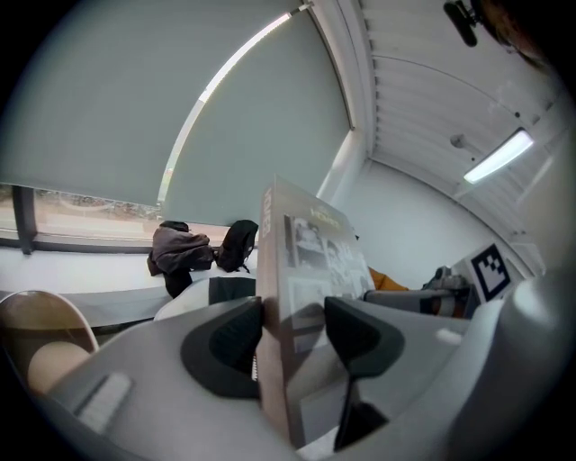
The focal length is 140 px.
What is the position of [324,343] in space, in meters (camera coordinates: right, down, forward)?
(0.025, 0.091, 0.088)

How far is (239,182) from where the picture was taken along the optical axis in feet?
2.934

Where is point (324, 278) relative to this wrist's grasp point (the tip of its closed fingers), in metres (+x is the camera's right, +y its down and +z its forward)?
(0.020, -0.011, 0.003)

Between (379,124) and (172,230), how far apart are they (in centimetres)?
302.7

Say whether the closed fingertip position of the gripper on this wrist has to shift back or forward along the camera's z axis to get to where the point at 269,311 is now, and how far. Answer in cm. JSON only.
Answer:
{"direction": "back", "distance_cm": 2.2}

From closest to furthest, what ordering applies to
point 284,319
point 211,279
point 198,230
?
point 284,319
point 211,279
point 198,230

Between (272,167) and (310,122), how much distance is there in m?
0.613

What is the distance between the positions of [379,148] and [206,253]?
3.369 metres

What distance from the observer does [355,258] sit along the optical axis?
151 mm

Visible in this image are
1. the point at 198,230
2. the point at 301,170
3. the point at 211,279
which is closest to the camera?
the point at 211,279

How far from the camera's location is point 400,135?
64.80 inches

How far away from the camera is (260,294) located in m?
0.100

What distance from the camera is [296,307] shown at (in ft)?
0.297

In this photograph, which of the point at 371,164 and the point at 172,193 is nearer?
the point at 172,193

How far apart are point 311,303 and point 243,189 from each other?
3.271 ft

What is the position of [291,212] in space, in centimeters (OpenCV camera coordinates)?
(-0.1, -1.7, 12.6)

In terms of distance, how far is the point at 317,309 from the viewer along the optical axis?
0.320ft

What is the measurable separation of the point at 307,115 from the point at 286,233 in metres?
1.393

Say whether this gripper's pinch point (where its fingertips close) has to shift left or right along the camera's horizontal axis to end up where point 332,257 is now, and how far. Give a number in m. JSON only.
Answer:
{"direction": "right", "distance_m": 0.031}

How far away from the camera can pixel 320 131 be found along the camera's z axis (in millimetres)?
1280

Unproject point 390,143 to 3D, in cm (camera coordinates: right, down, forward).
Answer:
(184.9, -163.7, 197.9)

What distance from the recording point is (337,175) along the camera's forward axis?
1.902 metres

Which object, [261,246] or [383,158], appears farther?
[383,158]

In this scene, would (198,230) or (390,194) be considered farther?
(390,194)

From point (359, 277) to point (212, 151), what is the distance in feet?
2.902

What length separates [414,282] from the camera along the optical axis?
200.2cm

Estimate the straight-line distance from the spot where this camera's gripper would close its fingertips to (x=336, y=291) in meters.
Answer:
0.032
